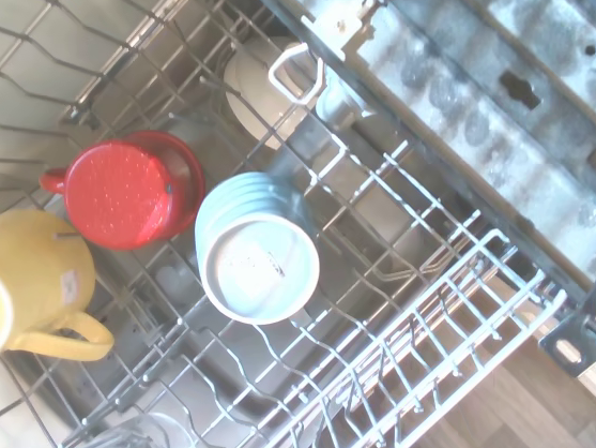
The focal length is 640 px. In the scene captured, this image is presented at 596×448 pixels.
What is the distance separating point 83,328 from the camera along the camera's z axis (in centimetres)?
52.0

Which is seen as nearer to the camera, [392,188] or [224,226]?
[224,226]

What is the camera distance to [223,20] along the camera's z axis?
0.52 metres

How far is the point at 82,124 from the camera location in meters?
0.55

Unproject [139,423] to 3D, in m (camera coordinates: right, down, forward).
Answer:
(-0.130, 0.164, 0.531)

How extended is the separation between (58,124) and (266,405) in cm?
28.9

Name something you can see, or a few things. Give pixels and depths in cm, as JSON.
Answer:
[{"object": "yellow cup", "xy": [9, 285], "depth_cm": 44.3}, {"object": "red cup", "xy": [126, 189], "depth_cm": 45.0}, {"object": "pale ribbed cup", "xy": [258, 250], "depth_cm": 40.2}]

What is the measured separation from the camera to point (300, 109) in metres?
0.51

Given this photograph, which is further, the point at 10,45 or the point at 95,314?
the point at 95,314

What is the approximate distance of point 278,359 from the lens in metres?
0.53

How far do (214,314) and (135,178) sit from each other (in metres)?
0.14

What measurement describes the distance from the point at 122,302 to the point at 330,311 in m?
0.17

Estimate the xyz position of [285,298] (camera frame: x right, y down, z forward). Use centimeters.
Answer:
(-0.8, 4.8, 41.1)

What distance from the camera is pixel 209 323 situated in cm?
53.8

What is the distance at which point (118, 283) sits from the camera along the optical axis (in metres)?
0.55

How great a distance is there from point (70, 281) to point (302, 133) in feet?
0.71

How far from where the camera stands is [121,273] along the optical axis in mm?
546
